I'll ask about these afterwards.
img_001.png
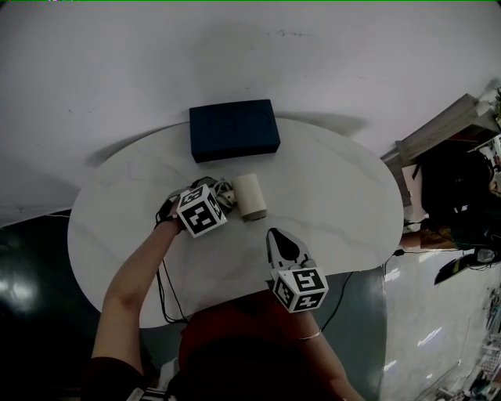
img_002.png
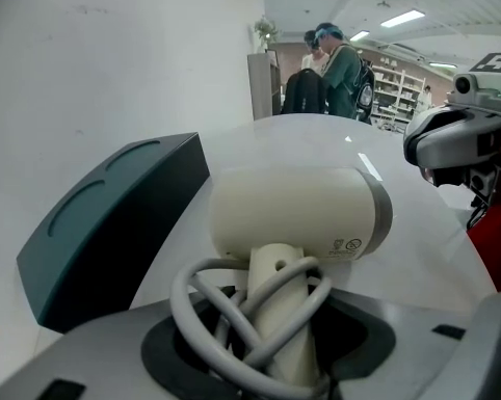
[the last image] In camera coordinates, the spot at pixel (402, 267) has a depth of 97 mm.
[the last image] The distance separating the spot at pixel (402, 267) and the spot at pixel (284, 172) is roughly 142 mm.
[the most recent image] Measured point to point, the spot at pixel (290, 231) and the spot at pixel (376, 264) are 93 mm apart.
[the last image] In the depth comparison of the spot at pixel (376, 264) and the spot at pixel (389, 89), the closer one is the spot at pixel (376, 264).
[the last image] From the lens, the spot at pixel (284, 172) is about 110 mm away.
